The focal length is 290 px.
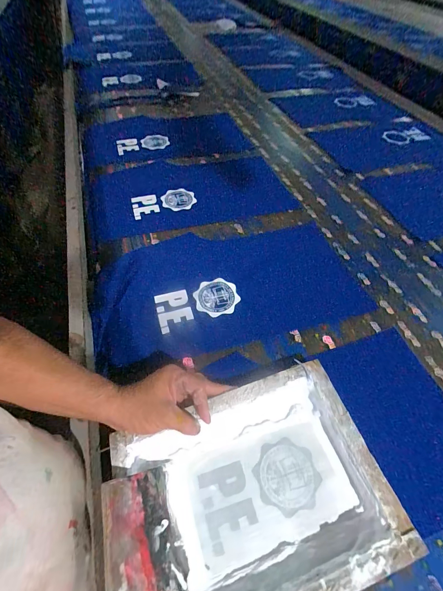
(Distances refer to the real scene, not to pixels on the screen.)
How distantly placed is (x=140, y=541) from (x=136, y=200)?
697 millimetres

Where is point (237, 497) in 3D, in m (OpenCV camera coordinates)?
(0.021, 0.267, 0.383)

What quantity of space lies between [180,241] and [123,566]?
0.561m

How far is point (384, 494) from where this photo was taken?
356 mm

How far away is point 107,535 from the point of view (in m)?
0.297

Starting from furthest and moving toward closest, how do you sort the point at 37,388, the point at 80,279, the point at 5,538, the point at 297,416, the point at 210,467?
1. the point at 80,279
2. the point at 297,416
3. the point at 210,467
4. the point at 37,388
5. the point at 5,538

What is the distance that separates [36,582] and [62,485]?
8.5 centimetres

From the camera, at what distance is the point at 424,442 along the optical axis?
43.3 cm

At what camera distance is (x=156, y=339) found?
0.525m

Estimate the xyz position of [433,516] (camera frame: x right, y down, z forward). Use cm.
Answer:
(28.0, 29.1, 38.1)

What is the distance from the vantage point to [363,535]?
355 millimetres

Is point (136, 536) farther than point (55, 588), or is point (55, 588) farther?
point (136, 536)

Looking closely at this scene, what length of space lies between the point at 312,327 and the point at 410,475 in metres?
0.256

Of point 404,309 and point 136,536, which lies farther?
point 404,309

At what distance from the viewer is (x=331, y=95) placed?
995 millimetres

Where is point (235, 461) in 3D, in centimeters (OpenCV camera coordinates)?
(2.0, 23.4, 40.7)

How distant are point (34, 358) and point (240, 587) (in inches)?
14.08

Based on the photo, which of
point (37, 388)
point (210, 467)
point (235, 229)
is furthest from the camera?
point (235, 229)

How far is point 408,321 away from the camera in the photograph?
0.574 m

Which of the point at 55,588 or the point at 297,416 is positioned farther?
the point at 297,416

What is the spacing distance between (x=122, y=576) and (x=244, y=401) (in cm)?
22.3

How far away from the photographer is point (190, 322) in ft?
1.780

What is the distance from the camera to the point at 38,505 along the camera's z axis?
27.8cm
